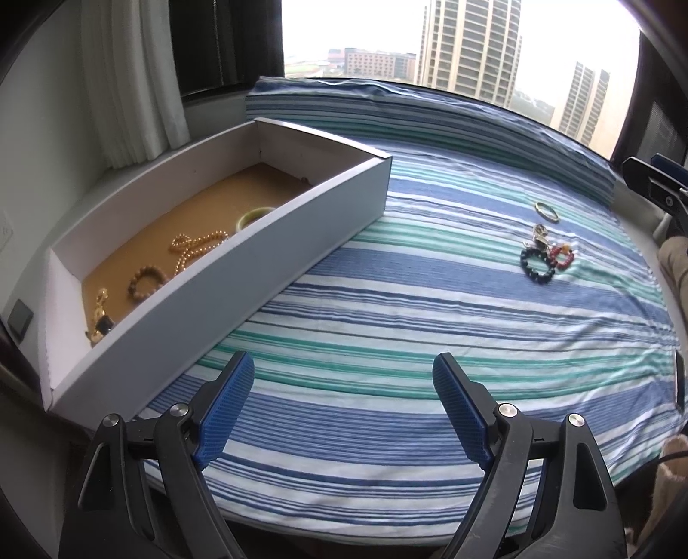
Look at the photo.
Input: Measure the straight-line distance from the surface at x=191, y=100 to the surface at x=389, y=248. (in m) A rough figure will do. Reply in plain English.
Output: distance from the surface at x=191, y=100 to the surface at x=389, y=248 is roughly 0.83 metres
Input: whether the white box at x=241, y=275 is farther from the viewer than the striped cloth at x=409, y=301
Output: no
Input: Does the surface at x=530, y=338 or the surface at x=385, y=505 sit farther from the camera? Reply in plain English.
Output: Seen from the camera, of the surface at x=530, y=338 and the surface at x=385, y=505 the further one is the surface at x=530, y=338.
Input: which of the surface at x=389, y=248 and the surface at x=292, y=351 does the camera see from farther away
Reply in plain English.
Output: Out of the surface at x=389, y=248 and the surface at x=292, y=351, the one further from the camera is the surface at x=389, y=248.
Input: Is the separation between the surface at x=228, y=291 and the camera under 0.31 metres?
Output: yes
Input: how far apart the striped cloth at x=409, y=301 and the surface at x=530, y=338
(in m) A rough figure will do. Reply in plain English.
Output: The distance from the striped cloth at x=409, y=301 to the surface at x=530, y=338 is 0.17 metres.
